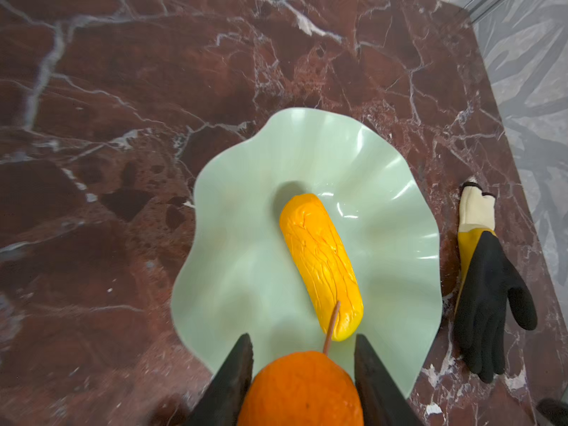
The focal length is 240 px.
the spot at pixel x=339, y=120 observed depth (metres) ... 0.202
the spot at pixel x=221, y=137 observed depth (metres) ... 0.223
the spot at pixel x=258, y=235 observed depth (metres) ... 0.214
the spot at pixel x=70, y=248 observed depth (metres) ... 0.173
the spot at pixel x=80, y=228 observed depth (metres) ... 0.176
